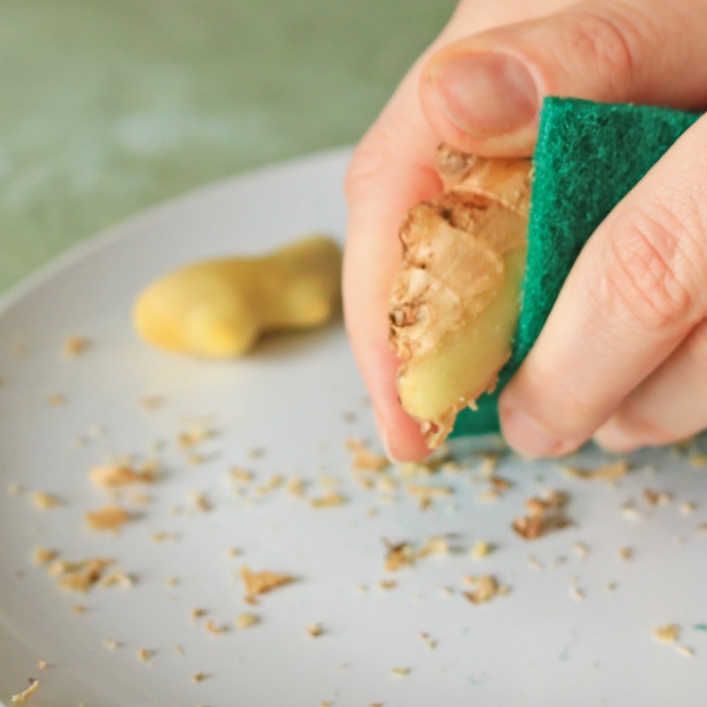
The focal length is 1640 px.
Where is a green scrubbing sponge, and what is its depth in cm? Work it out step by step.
Location: (573, 206)
Edges: (465, 435), (623, 105)
Span in pixels = √((623 − 465)² + (435 − 105)²) = 366 px
Physical span ≈ 6.8 cm
Depth = focal length × physical span / span in pixels = 1640 × 6.8 / 366 = 30.5 cm
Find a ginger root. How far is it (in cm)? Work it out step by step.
Location: (458, 287)
Edges: (428, 443), (486, 158)
Span in pixels = √((486 − 428)² + (443 − 158)²) = 291 px
Physical span ≈ 5.4 cm
Depth = focal length × physical span / span in pixels = 1640 × 5.4 / 291 = 30.4 cm
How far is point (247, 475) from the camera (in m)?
0.36
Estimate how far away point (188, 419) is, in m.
0.39
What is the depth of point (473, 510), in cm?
35.1
